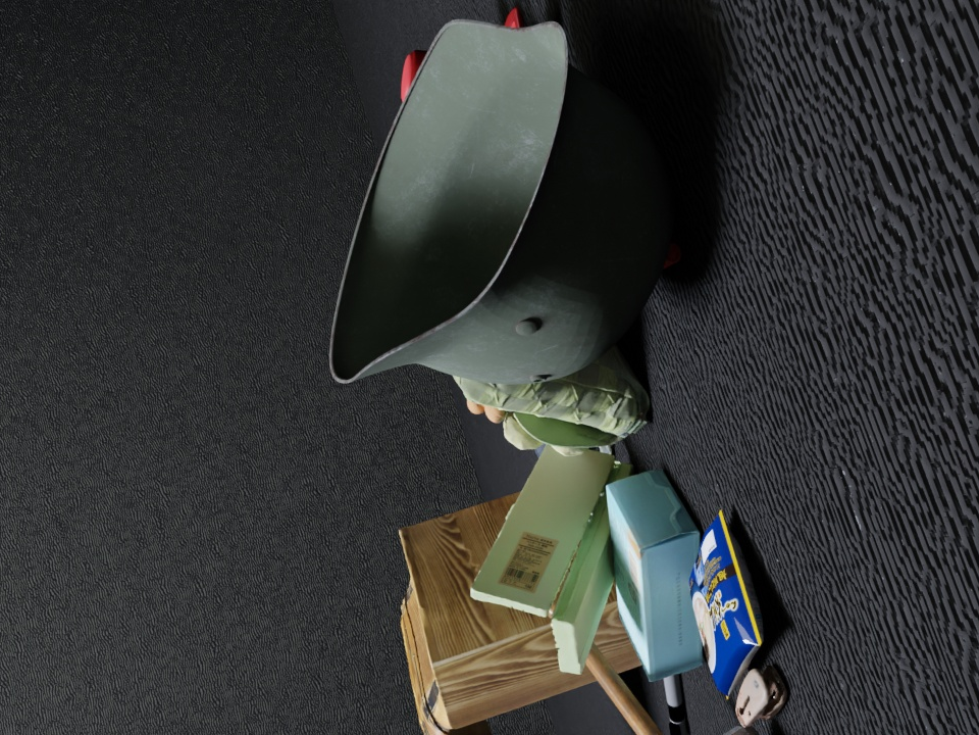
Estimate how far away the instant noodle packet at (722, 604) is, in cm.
63.5
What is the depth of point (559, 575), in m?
0.75
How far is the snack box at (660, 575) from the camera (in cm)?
76.0
